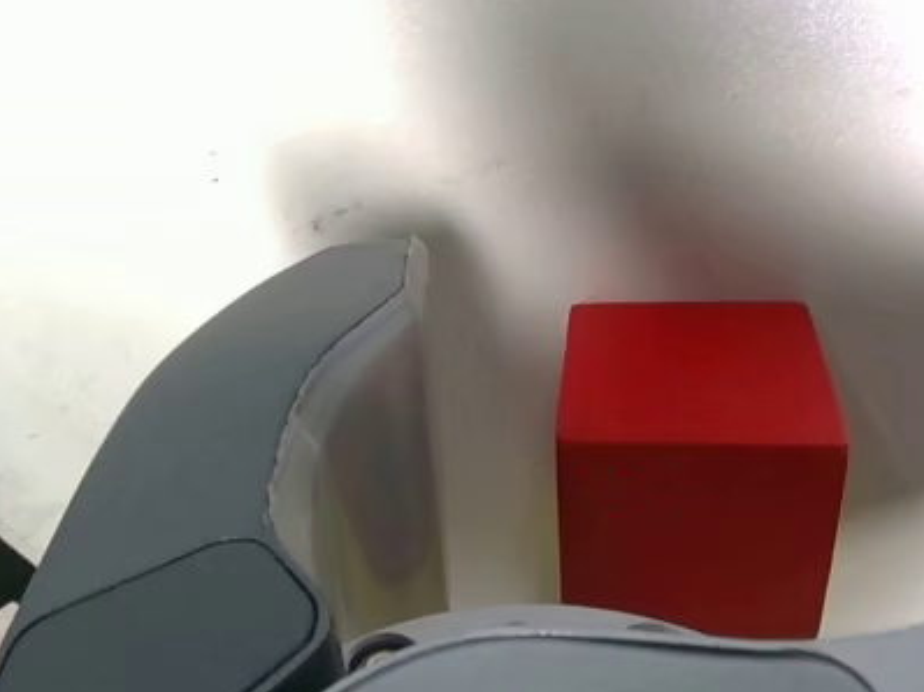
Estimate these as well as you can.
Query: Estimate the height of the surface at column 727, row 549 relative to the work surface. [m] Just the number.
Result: 0.041
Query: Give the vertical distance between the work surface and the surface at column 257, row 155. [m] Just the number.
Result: 0.000
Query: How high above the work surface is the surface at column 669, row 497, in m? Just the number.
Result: 0.040
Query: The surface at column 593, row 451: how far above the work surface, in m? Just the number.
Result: 0.039
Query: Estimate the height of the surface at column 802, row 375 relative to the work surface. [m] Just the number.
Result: 0.021
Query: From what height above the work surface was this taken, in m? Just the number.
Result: 0.142
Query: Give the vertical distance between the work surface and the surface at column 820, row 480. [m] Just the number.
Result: 0.038
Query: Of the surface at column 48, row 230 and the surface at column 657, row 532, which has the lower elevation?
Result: surface at column 48, row 230
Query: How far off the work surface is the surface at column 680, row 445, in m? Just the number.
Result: 0.038
